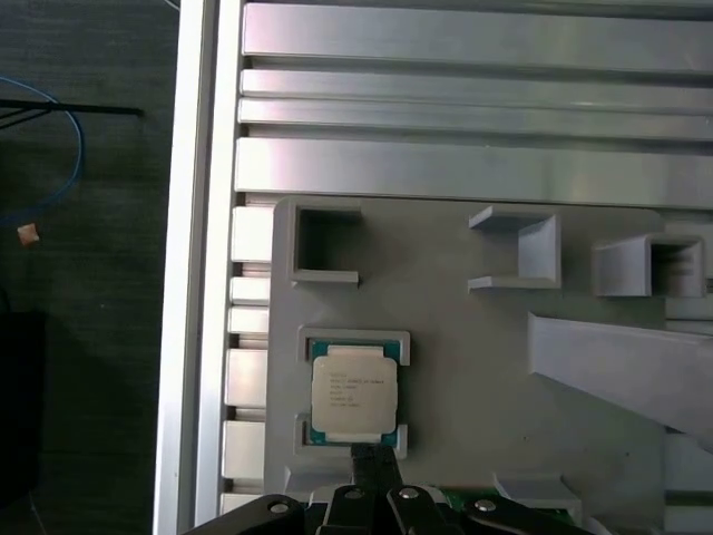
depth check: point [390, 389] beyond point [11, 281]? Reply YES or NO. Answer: NO.
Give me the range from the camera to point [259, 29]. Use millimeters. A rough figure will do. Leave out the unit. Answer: 253
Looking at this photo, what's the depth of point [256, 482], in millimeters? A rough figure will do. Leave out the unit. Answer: 243
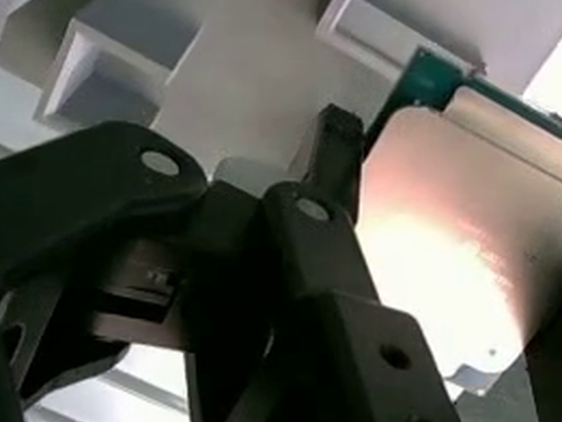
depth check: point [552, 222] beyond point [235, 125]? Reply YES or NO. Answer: NO.
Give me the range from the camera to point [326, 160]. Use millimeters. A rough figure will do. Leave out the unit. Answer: 134
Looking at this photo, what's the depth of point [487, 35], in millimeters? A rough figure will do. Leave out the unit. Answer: 289
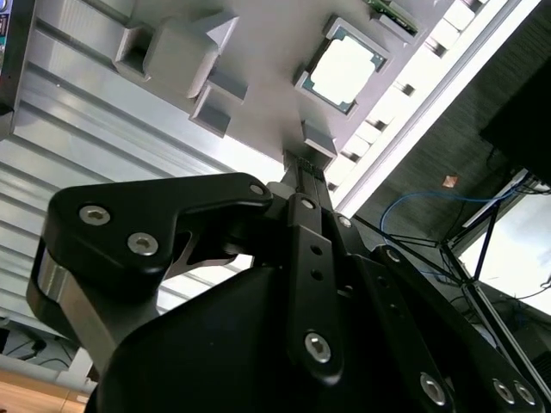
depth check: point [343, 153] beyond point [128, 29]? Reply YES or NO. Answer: YES.
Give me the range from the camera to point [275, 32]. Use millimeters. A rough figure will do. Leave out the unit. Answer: 280
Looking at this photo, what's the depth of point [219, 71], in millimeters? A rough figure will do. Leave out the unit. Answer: 297
